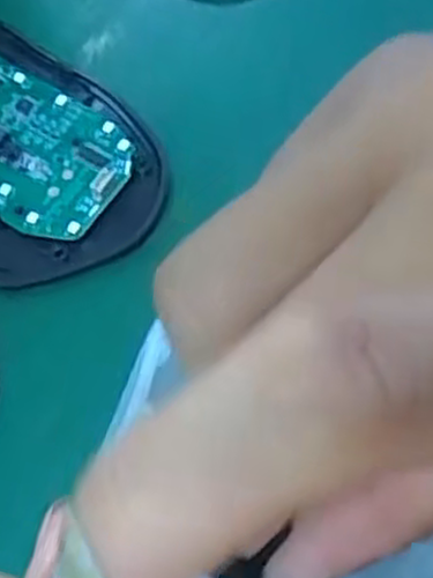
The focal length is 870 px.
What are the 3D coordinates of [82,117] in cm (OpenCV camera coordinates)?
(-4.1, -5.3, 28.7)

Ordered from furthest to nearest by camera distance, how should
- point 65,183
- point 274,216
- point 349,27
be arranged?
1. point 349,27
2. point 65,183
3. point 274,216

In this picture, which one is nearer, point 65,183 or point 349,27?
point 65,183

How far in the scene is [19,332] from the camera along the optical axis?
265mm

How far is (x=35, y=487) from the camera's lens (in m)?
0.24

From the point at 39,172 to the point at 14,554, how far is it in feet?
0.38

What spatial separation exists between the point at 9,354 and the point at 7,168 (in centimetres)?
5.9

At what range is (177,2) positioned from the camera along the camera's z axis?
31.8 centimetres

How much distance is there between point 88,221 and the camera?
0.892ft

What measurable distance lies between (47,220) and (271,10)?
0.11 m

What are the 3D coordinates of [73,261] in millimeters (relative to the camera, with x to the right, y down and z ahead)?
(-43, -7, 272)

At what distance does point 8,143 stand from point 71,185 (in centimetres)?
2.6

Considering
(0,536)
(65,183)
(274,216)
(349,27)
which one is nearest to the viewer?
(274,216)

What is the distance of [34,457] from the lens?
24.9cm

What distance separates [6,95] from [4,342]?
0.274 feet

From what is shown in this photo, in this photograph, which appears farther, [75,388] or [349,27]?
[349,27]

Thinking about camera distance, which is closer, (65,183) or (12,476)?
(12,476)

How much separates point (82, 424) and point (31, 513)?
0.095ft

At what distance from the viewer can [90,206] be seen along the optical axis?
27.2 cm

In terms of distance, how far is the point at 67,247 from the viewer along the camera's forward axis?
27.2cm

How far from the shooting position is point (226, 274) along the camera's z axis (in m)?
0.12

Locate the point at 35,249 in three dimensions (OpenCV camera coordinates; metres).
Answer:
(-0.055, -0.011, 0.274)

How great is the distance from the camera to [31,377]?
0.26 meters
